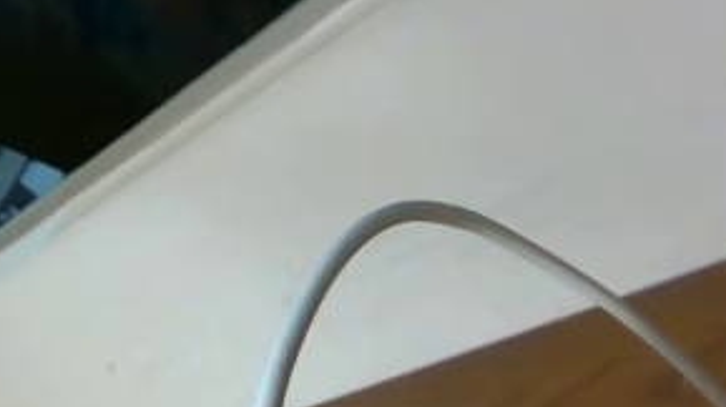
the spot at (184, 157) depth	72 centimetres.
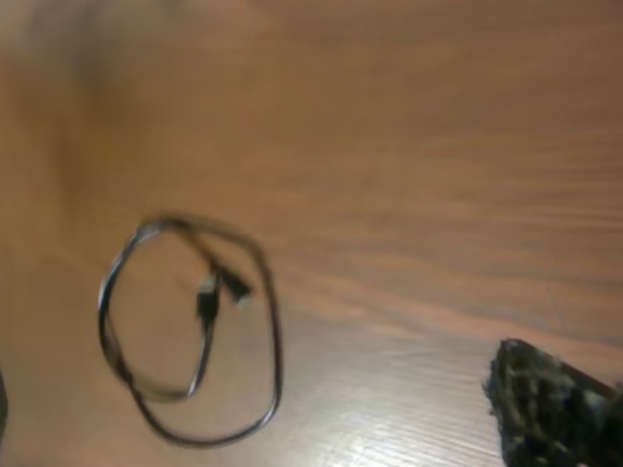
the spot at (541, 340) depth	32 centimetres.
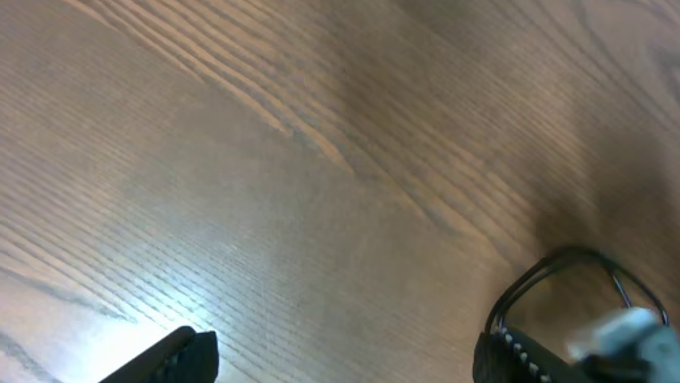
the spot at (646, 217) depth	39 centimetres.
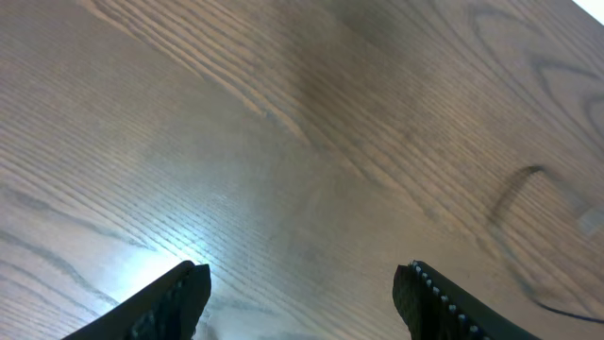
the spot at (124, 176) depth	32 centimetres.
